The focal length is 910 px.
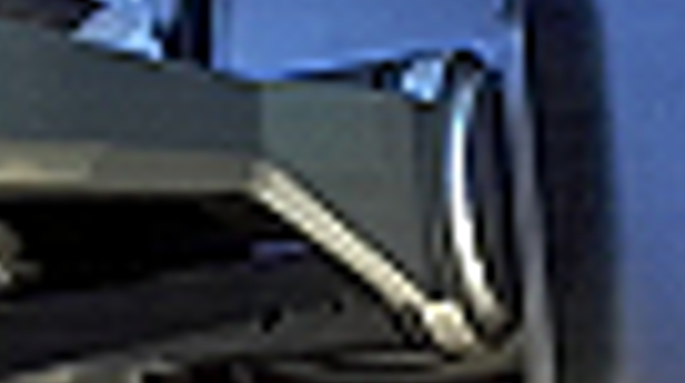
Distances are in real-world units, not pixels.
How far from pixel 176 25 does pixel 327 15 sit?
83 mm

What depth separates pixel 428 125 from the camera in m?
0.319

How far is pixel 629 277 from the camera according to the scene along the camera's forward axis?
35.6cm

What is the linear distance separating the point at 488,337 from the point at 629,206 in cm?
8.0

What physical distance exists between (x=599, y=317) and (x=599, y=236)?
0.033 m

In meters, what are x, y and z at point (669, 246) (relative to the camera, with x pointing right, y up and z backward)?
(0.132, -0.022, -0.352)

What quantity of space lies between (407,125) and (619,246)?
11.2 centimetres

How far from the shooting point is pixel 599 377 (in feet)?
1.172

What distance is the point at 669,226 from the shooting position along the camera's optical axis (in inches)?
13.88

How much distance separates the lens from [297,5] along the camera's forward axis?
0.491 m

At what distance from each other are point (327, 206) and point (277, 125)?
0.100 ft

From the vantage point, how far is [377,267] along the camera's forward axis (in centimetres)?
29.9

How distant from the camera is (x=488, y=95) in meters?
0.346

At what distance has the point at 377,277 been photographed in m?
0.303

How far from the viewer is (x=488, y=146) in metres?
0.338

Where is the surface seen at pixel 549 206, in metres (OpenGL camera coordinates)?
(0.086, -0.006, -0.370)

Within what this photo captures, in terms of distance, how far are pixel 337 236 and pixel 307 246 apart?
0.041 feet

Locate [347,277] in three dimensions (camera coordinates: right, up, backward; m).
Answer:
(0.002, -0.028, -0.300)
